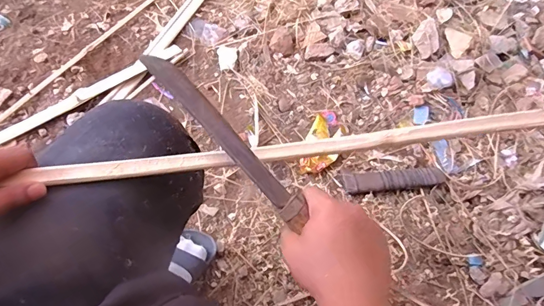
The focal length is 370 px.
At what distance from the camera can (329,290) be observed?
320 mm

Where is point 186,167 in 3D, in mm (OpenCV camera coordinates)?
(-90, 15, 389)

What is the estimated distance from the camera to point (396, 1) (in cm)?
109.2

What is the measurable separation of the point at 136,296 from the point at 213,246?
0.433 metres

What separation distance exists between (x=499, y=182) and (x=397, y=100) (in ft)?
0.981

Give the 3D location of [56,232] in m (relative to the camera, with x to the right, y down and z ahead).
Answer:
(-0.208, 0.077, 0.354)

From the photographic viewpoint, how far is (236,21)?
3.413 ft

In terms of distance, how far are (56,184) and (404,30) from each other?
0.974m

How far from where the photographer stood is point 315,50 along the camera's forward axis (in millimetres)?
1007

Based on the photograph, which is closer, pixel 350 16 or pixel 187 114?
pixel 187 114

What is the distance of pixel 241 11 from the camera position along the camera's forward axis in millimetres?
1058

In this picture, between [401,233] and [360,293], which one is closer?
[360,293]

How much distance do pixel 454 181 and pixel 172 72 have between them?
74.7 centimetres

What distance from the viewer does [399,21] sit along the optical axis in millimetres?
1055

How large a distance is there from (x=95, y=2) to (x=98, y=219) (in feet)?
2.880

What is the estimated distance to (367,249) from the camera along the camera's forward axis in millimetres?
331

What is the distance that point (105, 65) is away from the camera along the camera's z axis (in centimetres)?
94.9

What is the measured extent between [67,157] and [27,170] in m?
0.037

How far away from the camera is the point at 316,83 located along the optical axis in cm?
97.3

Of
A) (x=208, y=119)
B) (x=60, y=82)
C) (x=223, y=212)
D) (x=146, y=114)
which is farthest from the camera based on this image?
(x=60, y=82)

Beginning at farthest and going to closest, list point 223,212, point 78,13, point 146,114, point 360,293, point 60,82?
point 78,13, point 60,82, point 223,212, point 146,114, point 360,293

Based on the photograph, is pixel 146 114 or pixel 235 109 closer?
pixel 146 114

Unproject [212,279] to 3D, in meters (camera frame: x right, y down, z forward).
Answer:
(-0.118, 0.249, 0.734)
